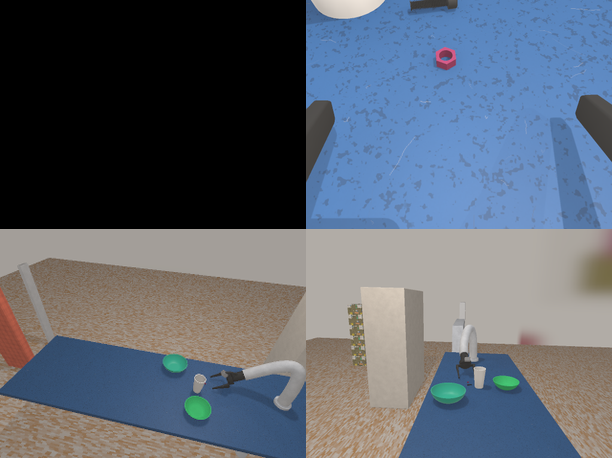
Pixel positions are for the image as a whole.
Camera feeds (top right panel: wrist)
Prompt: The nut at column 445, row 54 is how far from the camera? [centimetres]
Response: 13.3

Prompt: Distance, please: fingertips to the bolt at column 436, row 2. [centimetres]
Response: 7.6

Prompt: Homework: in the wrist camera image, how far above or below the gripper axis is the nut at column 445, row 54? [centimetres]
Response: up 0.5

